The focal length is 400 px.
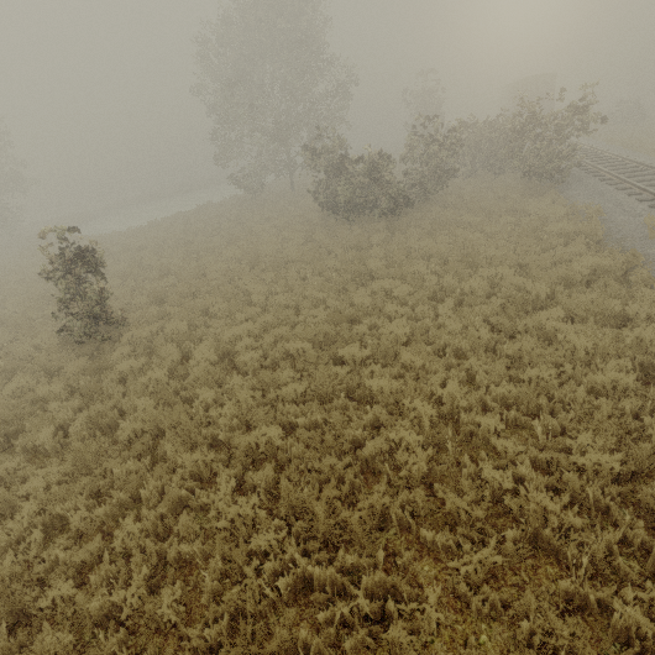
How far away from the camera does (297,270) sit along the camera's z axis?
14.9 metres

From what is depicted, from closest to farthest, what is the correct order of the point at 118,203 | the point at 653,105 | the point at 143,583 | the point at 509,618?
the point at 509,618, the point at 143,583, the point at 653,105, the point at 118,203

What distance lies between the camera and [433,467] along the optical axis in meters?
5.83

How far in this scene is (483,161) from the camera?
2481cm

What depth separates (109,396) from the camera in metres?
8.95

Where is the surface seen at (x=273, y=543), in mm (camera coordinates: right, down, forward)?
(-677, 2641, 4938)

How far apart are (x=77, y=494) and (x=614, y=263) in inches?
521

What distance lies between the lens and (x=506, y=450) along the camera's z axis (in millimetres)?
5771

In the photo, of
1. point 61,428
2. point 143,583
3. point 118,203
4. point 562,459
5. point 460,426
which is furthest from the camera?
point 118,203

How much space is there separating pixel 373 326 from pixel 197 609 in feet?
22.6

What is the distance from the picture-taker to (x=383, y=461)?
6.30 meters

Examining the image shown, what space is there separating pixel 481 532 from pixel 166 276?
14956 mm

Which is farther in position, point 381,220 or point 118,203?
point 118,203

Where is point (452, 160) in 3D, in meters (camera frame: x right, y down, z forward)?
(5.75, -7.79, 18.31)

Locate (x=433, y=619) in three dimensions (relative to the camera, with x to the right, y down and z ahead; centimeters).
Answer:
(101, 283, 400)

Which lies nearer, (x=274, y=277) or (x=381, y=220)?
(x=274, y=277)

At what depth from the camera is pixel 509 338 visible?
884 centimetres

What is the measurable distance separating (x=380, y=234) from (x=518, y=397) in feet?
34.5

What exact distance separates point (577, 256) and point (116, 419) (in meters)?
12.0

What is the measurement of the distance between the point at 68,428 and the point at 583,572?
909 cm

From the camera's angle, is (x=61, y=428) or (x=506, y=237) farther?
(x=506, y=237)

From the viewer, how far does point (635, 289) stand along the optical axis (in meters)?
9.16
